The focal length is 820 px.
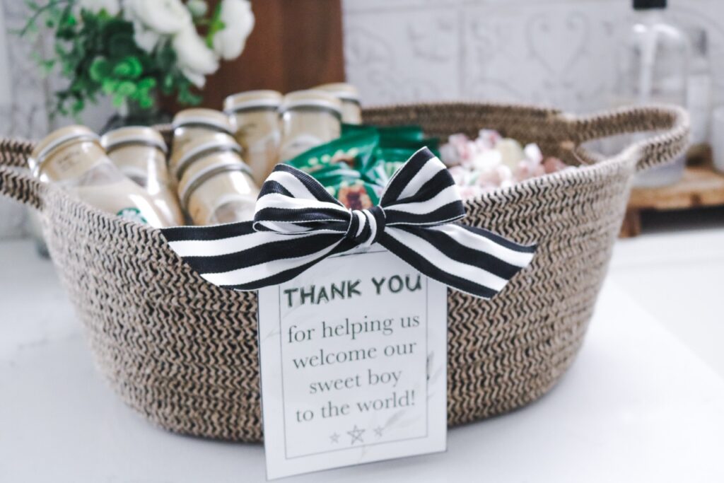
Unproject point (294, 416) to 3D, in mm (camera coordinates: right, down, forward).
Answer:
(-43, 113, 524)

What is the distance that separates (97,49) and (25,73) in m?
0.20

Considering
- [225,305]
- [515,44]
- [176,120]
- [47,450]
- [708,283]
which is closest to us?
[225,305]

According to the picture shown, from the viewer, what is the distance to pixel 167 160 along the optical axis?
0.77 meters

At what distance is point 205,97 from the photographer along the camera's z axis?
1.00m

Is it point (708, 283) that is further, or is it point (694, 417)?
point (708, 283)

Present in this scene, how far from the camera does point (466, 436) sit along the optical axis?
61 cm

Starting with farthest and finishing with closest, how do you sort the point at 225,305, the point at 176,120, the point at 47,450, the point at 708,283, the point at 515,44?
1. the point at 515,44
2. the point at 708,283
3. the point at 176,120
4. the point at 47,450
5. the point at 225,305

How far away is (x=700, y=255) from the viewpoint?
3.21 feet

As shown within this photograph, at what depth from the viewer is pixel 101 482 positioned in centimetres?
57

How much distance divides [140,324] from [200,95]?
20.2 inches

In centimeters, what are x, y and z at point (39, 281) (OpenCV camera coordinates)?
(-37, 5, 95)

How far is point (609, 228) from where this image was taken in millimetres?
635

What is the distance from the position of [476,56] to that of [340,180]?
0.55 m

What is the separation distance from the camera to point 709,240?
1.02 metres

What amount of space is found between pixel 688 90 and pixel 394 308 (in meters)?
0.72

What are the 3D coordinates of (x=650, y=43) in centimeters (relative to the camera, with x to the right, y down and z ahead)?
(36, -25, 103)

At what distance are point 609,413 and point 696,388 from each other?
0.09 m

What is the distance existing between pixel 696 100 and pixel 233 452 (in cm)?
80

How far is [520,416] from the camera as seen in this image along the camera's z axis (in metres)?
0.63

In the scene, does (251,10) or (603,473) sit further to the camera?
(251,10)

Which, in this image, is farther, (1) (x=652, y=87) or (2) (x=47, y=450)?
(1) (x=652, y=87)

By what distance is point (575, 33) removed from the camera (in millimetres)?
1128
